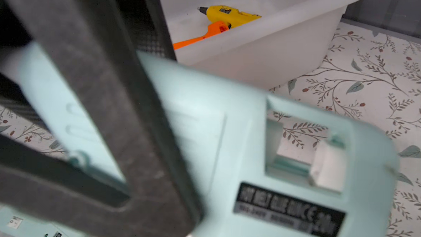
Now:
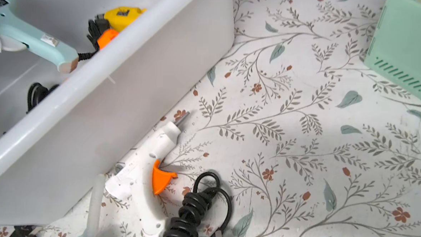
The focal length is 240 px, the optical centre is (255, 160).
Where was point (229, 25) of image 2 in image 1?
[323, 50]
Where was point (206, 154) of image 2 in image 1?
hidden
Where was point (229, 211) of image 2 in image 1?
hidden
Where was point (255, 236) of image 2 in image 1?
hidden
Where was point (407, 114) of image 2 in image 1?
out of view
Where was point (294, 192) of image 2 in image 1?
hidden
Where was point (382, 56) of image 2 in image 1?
out of view
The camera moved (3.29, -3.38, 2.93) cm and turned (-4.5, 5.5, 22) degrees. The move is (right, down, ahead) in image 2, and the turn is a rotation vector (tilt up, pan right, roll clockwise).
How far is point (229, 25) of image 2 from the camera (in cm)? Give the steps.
In image 1: (323, 50)
Lens distortion: small, but non-square pixels can throw off triangulation
Estimated depth ≈ 31.6 cm
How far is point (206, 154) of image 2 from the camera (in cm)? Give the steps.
In image 1: hidden, so can't triangulate
Estimated depth ≈ 29.8 cm
